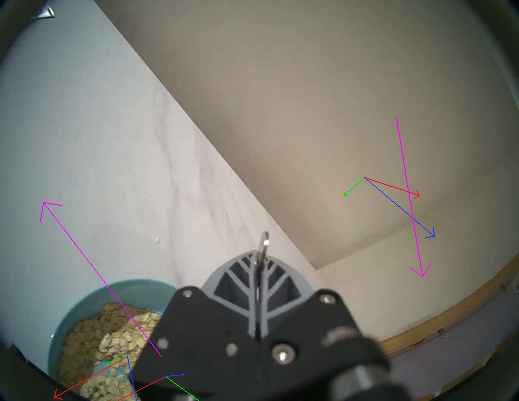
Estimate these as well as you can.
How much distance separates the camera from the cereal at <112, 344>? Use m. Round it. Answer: 0.15
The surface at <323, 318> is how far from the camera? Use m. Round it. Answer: 0.06
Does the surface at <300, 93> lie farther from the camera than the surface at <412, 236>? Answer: Nope
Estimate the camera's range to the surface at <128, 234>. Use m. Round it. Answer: 0.26
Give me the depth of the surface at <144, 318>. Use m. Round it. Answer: 0.20
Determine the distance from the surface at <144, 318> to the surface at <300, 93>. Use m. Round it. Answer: 0.85
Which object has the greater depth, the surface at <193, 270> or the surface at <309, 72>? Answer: surface at <309, 72>
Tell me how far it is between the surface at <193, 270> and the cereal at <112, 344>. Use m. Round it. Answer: 0.18
